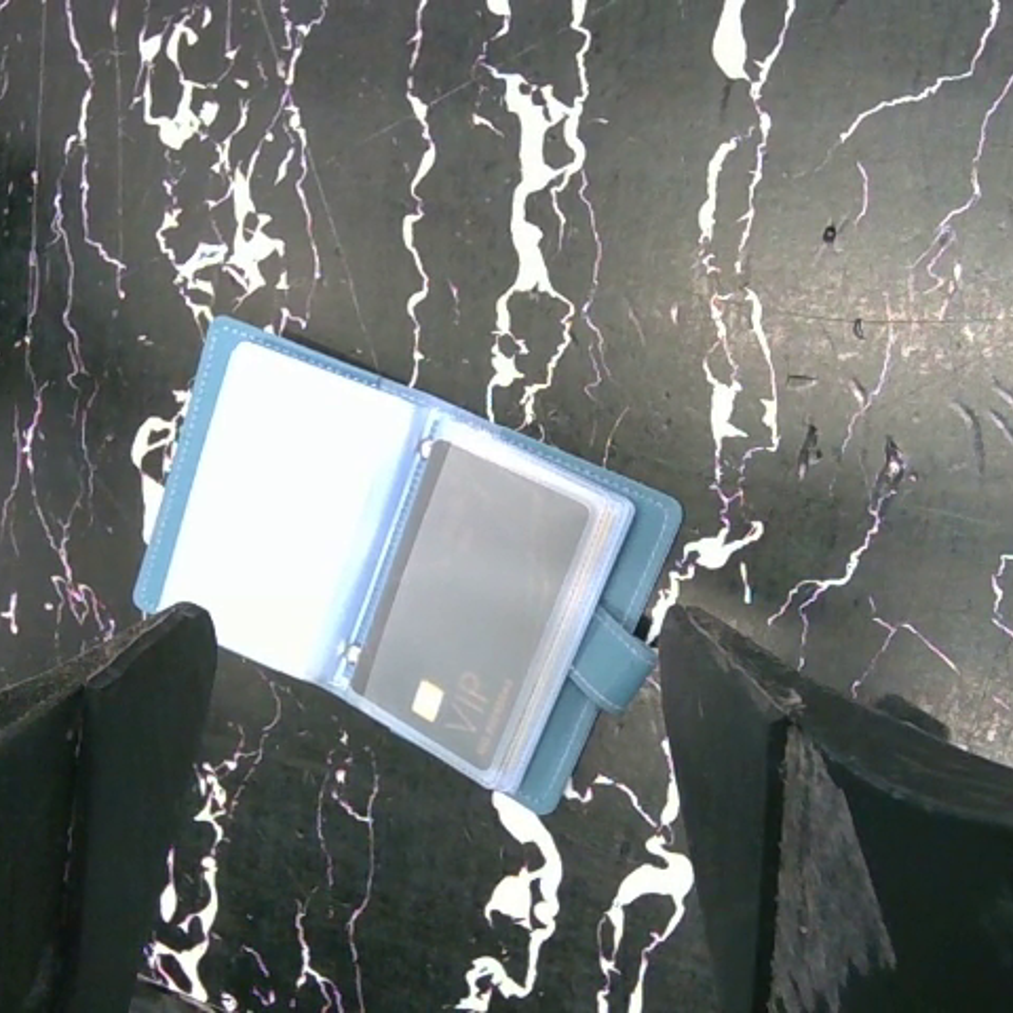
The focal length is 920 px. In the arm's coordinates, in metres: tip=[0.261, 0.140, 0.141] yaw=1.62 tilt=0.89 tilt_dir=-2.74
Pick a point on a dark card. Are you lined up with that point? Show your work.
Dark card: pixel (492, 537)
Spot straight below the gripper: (605, 556)
Gap right in the image: about -0.033 m
Gap up in the image: about 0.005 m
Image right, in the arm's axes = (cos(yaw), sin(yaw)) = (cos(1.62), sin(1.62)) = (-0.049, 0.999)
Image up, in the arm's axes = (-sin(yaw), cos(yaw)) = (-0.999, -0.049)
Move = gap right * image right + gap up * image up = -0.033 * (-0.049, 0.999) + 0.005 * (-0.999, -0.049) = (-0.003, -0.033) m
Target = tip + move = (0.261, 0.140) + (-0.003, -0.033) = (0.258, 0.107) m
Length of the move = sqrt((-0.003)^2 + (-0.033)^2) = 0.033 m
Lined up (within 0.02 m)? 0.033 >= 0.02, so no
